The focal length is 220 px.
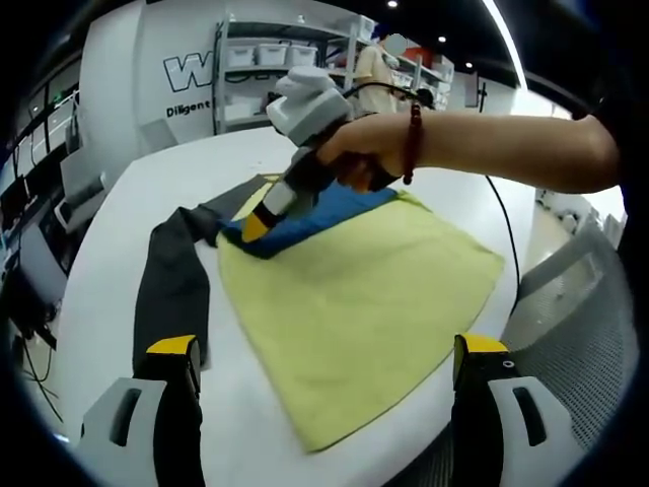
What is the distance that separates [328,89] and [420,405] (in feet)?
0.933

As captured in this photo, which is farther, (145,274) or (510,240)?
(510,240)

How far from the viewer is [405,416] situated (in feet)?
0.393

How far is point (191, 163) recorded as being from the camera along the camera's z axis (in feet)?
1.703

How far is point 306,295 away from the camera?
0.684 ft

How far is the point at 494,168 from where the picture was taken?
138mm

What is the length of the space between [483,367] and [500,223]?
47.3 cm

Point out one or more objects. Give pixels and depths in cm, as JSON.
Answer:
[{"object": "pale yellow square cloth template", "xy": [375, 304], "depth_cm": 20.5}]

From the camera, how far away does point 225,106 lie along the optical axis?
153.5cm

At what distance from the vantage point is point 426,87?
9.695 feet

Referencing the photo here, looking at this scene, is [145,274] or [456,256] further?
[456,256]

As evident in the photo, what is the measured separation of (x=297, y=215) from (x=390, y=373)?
0.175m

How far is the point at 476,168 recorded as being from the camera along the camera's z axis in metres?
0.149

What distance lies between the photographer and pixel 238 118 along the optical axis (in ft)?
5.516

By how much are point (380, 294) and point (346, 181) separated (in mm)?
123

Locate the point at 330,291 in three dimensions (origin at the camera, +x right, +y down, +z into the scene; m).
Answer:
(0.001, 0.049, 0.215)

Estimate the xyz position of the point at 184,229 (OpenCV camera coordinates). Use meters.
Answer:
(-0.194, -0.018, 0.240)

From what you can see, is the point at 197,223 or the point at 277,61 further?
the point at 277,61
